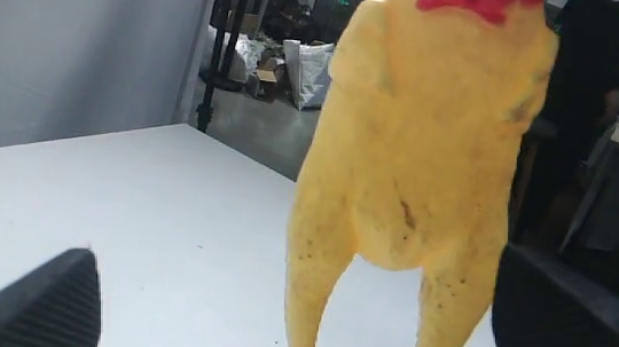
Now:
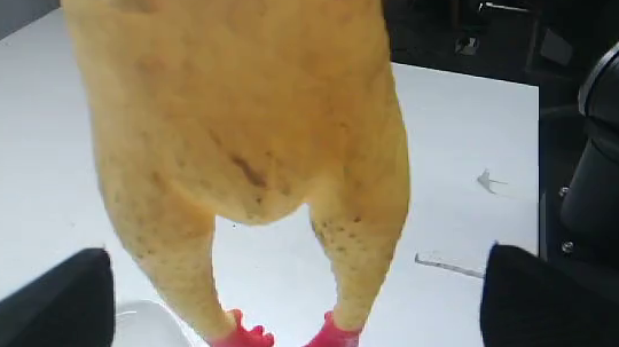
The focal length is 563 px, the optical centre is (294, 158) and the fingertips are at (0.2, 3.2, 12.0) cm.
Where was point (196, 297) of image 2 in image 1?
[312, 313]
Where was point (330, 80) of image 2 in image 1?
[480, 172]
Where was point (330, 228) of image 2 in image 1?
[440, 283]
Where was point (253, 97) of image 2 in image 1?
[431, 165]
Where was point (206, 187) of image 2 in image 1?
[374, 217]
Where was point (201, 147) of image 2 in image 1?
[383, 187]
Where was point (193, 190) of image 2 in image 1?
[363, 217]
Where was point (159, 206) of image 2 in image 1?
[335, 222]
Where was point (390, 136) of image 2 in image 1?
[503, 230]
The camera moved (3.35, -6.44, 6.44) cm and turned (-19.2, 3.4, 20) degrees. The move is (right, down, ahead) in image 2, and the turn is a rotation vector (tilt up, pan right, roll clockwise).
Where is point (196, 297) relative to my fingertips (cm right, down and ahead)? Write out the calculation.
In image 1: (312, 313)
Lens distortion: small
With the camera's turn undone = (312, 313) rotated by (19.2, -3.4, -20) degrees = (297, 115)
Disparity in y = 115 - 297 = -182 px
Pixels from centre = 115 - 158 = -43 px
Depth = (focal length · move down - pixels from centre · move ahead) / disparity = (563 · (-6.44) - (-43) · 6.44) / (-182) = (-3625.72 - (-276.92)) / (-182) = -3348.8 / (-182) = 18.4 cm
Right of the camera = (x - centre x) · depth / focal length = (196 - 294) · 18.4 / 563 = -3.2 cm
Down from the camera = (y - centre y) · depth / focal length = (297 - 158) · 18.4 / 563 = 4.5 cm
Offset = (right, down, depth) - fingertips = (-3.2, 4.5, 18.4) - (0.2, 3.2, 12.0) = (-3.4, 1.3, 6.4) cm
Would the fingertips close on that exact spot? no
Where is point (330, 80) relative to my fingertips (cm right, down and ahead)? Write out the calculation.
In image 1: (480, 172)
Lens distortion: small
With the camera's turn undone = (480, 172) rotated by (19.2, -3.4, -20) degrees = (415, -81)
Disparity in y = -81 - 80 = -161 px
Pixels from centre = -81 - 158 = -239 px
Depth = (focal length · move down - pixels from centre · move ahead) / disparity = (563 · (-6.44) - (-239) · 6.44) / (-161) = (-3625.72 - (-1539.16)) / (-161) = -2086.56 / (-161) = 13.0 cm
Right of the camera = (x - centre x) · depth / focal length = (330 - 294) · 13.0 / 563 = 0.8 cm
Down from the camera = (y - centre y) · depth / focal length = (80 - 158) · 13.0 / 563 = -1.8 cm
Offset = (right, down, depth) - fingertips = (0.8, -1.8, 13.0) - (0.2, 3.2, 12.0) = (0.6, -5.0, 1.0) cm
Would the fingertips close on that exact spot? no
